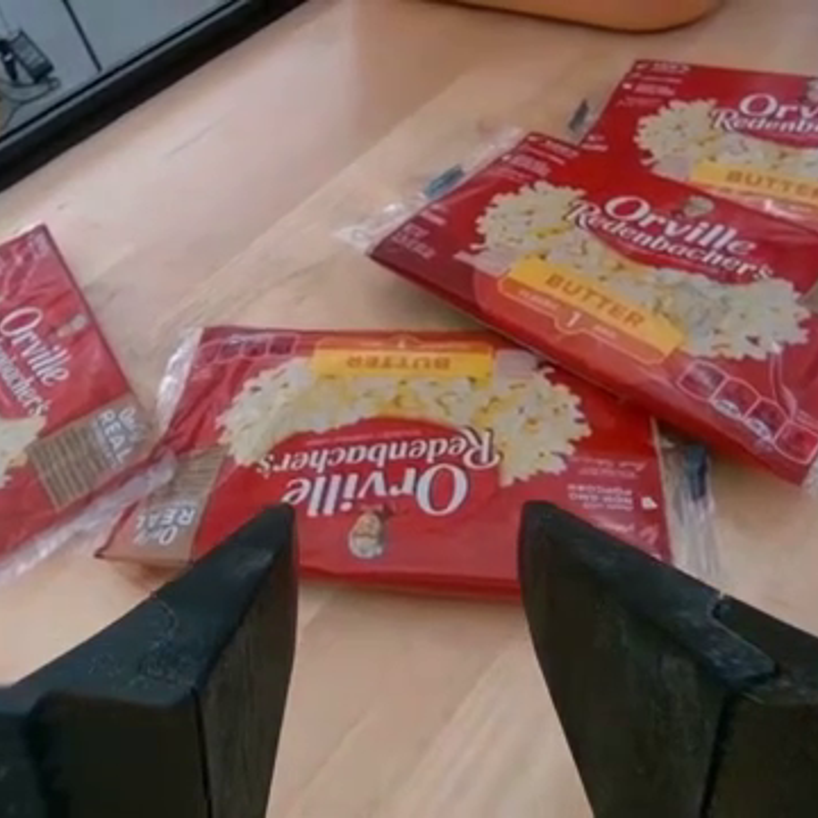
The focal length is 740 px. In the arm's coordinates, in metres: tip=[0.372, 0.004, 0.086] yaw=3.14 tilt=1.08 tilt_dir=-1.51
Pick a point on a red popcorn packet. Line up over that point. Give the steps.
Red popcorn packet: pixel (407, 432)
Spot straight below the gripper: (429, 748)
Offset right in the picture ≈ 0.000 m
Offset up in the picture ≈ 0.088 m
Picture right, in the arm's axes = (cos(yaw), sin(yaw)) = (cos(3.14), sin(3.14)) = (-1.000, 0.002)
Picture up, in the arm's axes = (-sin(yaw), cos(yaw)) = (-0.002, -1.000)
Move = offset right × picture right + offset up × picture up = 0.000 × (-1.000, 0.002) + 0.088 × (-0.002, -1.000) = (0.000, -0.088) m
Target = tip + move = (0.372, 0.004) + (0.000, -0.088) = (0.372, -0.084) m
Distance to move = √(0.000² + (-0.088)²) = 0.088 m
Lined up before the move (within 0.02 m)? 0.088 ≥ 0.02, so no
